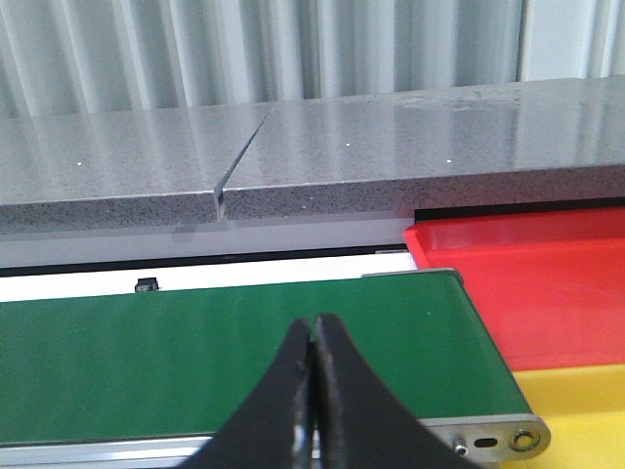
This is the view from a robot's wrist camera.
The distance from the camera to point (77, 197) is 54.5cm.
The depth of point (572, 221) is 54.3cm.
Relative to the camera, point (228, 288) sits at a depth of 38.7cm.
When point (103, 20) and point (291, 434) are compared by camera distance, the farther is point (103, 20).
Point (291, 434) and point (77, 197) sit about 54.6cm from each other.
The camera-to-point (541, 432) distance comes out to 24.8cm.
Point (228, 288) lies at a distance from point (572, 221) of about 39.6cm.
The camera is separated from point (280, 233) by 56.4cm.
